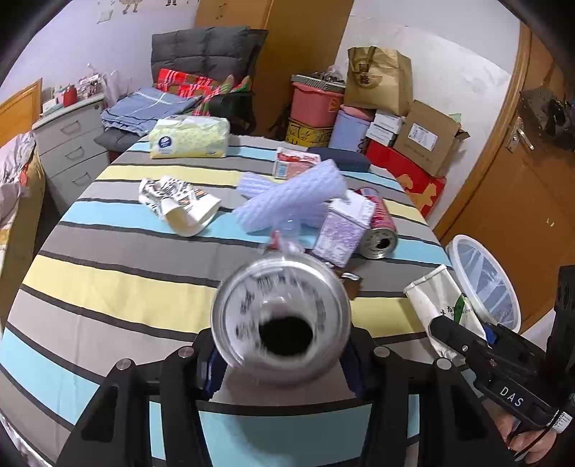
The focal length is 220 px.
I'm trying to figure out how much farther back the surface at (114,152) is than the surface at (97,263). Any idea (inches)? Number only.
13.1
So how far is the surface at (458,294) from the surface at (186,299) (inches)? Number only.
8.3
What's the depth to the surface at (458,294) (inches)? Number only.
4.9
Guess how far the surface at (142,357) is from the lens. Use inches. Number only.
4.6
